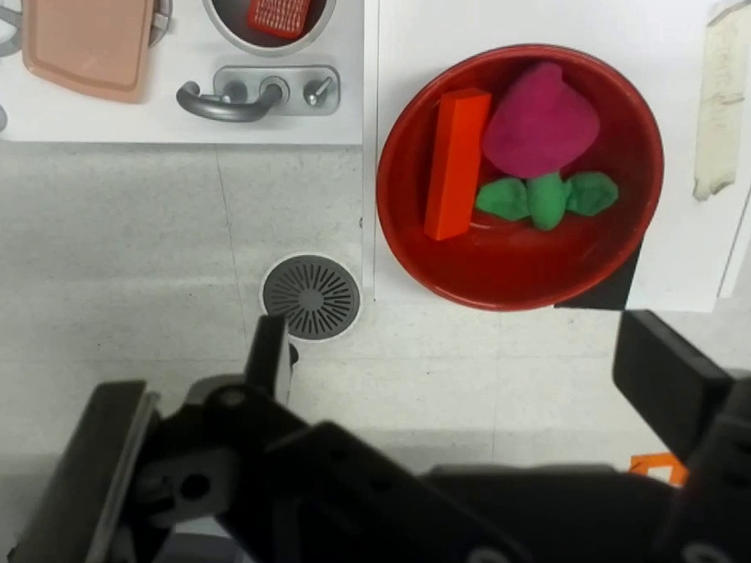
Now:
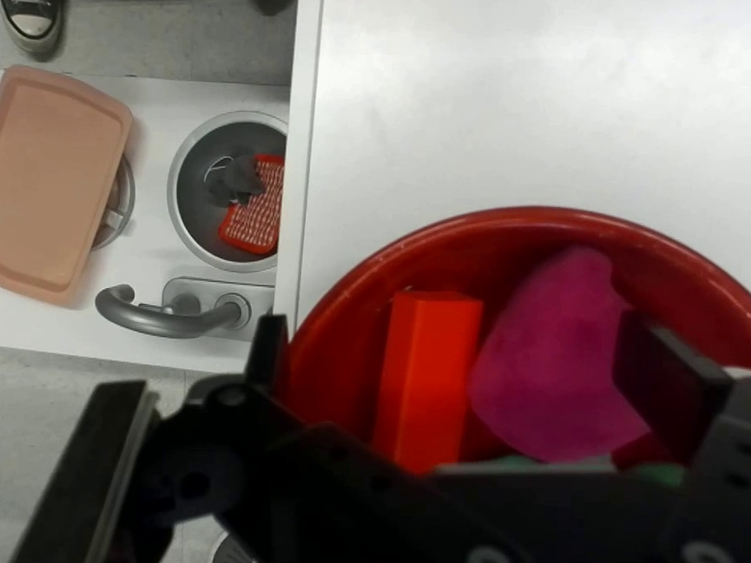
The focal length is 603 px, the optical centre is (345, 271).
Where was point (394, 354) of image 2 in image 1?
[442, 132]
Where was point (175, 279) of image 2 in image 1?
[221, 68]
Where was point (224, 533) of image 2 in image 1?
[271, 266]
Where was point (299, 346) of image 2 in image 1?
[393, 134]
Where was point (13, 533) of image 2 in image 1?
[99, 289]
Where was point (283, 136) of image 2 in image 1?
out of view
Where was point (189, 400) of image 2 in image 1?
on the gripper
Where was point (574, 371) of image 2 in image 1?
[541, 131]
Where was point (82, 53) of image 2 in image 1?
out of view
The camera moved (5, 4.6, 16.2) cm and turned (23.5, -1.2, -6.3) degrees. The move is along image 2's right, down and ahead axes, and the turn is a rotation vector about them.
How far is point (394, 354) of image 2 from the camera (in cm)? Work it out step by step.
In image 1: (442, 132)
Lens distortion: small
Without the rotation = (442, 132) rotated by (-23.5, 1.2, 6.3) degrees = (456, 395)
Shift in x = 456 - 394 = 62 px
Pixels from centre = 456 - 345 = 111 px
Depth = (focal length * move right - pixels from centre * move ahead) / shift = (603 * 5 - 111 * 16.2) / 62 = (3015 - 1798.2) / 62 = 1216.8 / 62 = 19.6 cm
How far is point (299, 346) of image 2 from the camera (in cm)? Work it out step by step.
In image 1: (393, 134)
Lens distortion: small
Without the rotation = (393, 134) rotated by (-23.5, 1.2, 6.3) degrees = (407, 391)
Shift in x = 407 - 299 = 108 px
Pixels from centre = 407 - 345 = 62 px
Depth = (focal length * move right - pixels from centre * move ahead) / shift = (603 * 5 - 62 * 16.2) / 108 = (3015 - 1004.4) / 108 = 2010.6 / 108 = 18.6 cm
